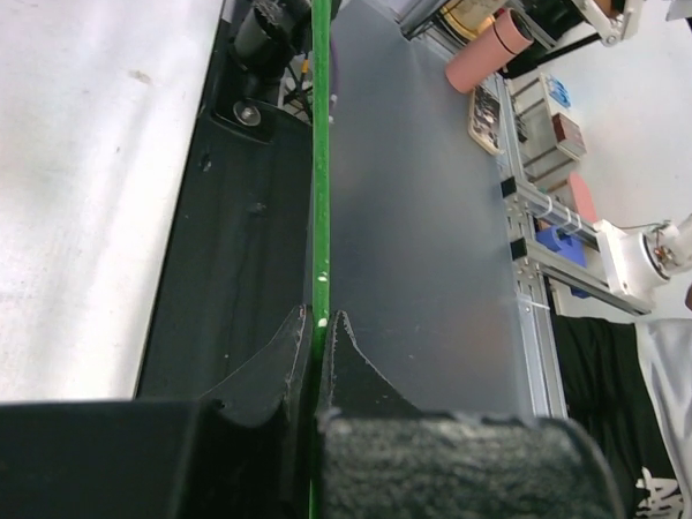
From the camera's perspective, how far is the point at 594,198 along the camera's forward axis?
231.2 cm

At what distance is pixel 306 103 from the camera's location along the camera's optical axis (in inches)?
21.17

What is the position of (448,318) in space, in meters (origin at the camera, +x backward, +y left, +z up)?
(-0.567, -0.127, -0.074)

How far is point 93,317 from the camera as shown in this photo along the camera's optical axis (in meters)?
0.325

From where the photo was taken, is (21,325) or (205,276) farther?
(205,276)

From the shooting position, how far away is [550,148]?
233.5 centimetres

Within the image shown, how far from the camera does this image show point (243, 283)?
410 mm

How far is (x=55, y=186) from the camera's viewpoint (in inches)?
13.43

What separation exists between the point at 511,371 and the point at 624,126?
2.177 m

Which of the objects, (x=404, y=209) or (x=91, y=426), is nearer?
(x=91, y=426)

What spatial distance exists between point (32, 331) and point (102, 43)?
27.0 centimetres

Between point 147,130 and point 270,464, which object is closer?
point 270,464

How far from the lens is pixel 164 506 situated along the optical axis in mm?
30

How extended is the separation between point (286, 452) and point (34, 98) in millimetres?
409

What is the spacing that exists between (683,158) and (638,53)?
64.9 centimetres

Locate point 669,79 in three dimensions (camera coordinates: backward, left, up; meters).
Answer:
(-2.138, -1.506, 0.840)

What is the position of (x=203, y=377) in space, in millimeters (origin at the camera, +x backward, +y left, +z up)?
(-358, 114, -95)

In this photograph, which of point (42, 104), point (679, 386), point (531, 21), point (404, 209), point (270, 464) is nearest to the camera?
point (270, 464)

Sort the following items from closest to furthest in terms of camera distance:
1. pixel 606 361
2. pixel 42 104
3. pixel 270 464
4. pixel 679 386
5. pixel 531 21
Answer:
pixel 270 464 < pixel 42 104 < pixel 679 386 < pixel 606 361 < pixel 531 21

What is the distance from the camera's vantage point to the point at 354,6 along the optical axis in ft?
2.271

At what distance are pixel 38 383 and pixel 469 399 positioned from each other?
0.439m

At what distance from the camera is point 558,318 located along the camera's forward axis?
3.033 feet

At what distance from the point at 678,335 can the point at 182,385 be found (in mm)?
916
